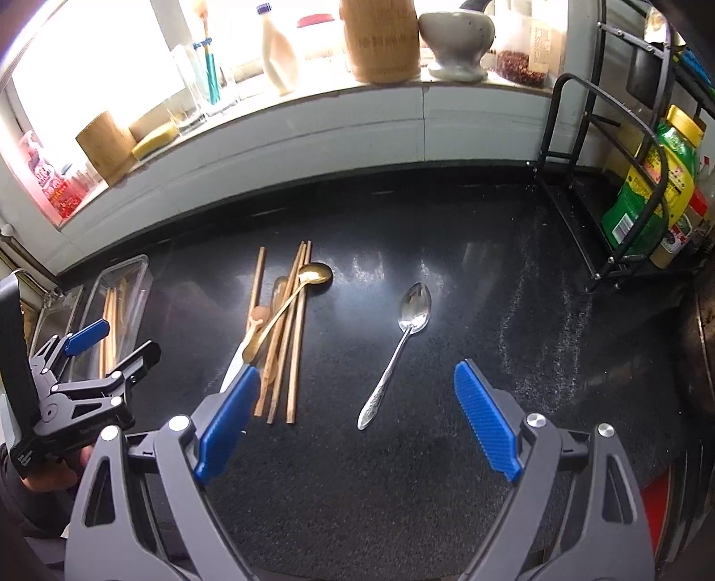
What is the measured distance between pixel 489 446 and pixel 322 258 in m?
0.317

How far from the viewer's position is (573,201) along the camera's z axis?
339 millimetres

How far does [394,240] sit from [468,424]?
24.5cm

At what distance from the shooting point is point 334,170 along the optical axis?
394 mm

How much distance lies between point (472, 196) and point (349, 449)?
0.386 metres

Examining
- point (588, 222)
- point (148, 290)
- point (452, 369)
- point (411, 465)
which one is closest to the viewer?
point (411, 465)

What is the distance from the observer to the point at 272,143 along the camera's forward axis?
345 millimetres

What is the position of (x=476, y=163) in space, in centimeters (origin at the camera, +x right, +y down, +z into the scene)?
(18.4, -20.4, 36.9)

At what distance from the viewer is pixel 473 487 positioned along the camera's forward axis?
200 millimetres

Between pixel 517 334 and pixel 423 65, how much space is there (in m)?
0.388

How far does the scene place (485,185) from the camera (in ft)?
1.293

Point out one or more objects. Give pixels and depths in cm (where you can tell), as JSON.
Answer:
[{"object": "green bottle", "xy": [645, 190]}, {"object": "silver spoon", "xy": [414, 313], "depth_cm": 28.8}, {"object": "black wire rack", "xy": [581, 148]}]

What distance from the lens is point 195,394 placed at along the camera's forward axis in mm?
289

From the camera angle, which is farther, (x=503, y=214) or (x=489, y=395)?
(x=503, y=214)

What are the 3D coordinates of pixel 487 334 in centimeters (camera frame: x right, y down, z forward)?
(14.1, 4.5, 27.7)

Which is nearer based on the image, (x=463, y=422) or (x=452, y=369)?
(x=463, y=422)

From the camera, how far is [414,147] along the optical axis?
36.1cm

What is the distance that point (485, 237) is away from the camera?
0.343 m
